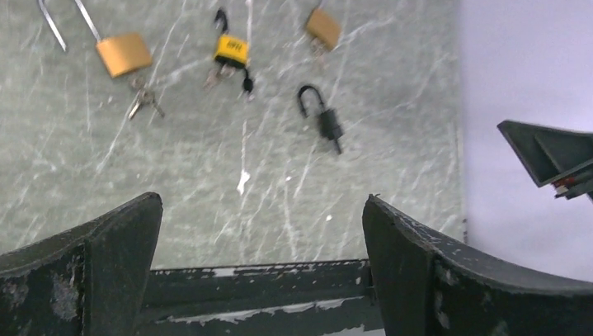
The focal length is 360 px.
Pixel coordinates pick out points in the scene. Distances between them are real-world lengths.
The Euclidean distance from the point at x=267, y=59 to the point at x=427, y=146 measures 0.436 m.
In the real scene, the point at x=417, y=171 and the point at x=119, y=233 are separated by 0.753 m, point to point.
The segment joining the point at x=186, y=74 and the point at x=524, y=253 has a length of 0.805 m.
